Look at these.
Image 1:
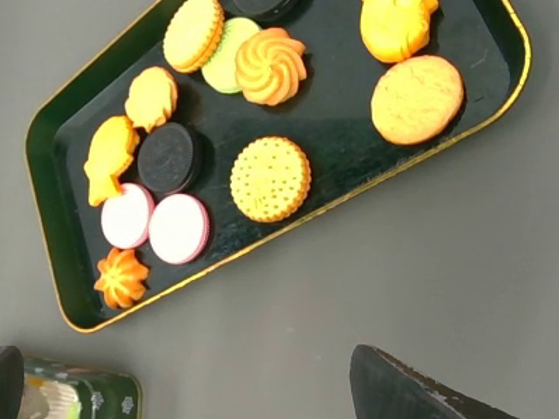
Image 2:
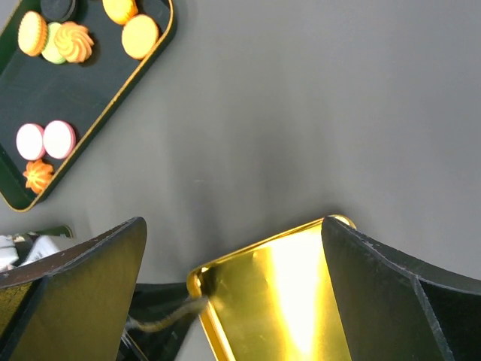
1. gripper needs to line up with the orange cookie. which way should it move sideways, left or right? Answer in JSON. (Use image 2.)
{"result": "left"}
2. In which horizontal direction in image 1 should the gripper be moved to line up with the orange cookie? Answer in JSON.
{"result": "right"}
